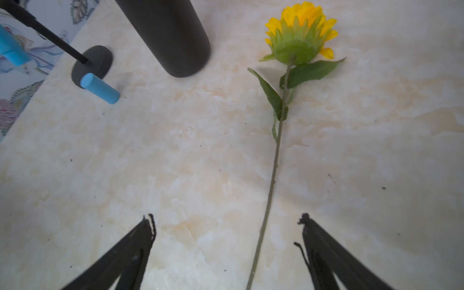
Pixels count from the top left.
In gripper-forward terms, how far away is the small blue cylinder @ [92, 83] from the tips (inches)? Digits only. 10
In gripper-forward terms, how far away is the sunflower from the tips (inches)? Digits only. 7
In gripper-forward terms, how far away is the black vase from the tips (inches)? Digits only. 8
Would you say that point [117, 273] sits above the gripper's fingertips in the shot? no
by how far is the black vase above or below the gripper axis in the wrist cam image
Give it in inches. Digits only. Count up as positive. 5
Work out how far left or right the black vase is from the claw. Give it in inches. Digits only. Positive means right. -3
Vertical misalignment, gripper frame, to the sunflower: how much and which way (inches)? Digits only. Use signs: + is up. 4
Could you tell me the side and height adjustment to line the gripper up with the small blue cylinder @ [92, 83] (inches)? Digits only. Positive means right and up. (-10, 2)
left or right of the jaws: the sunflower right
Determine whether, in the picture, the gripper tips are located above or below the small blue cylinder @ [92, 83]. below
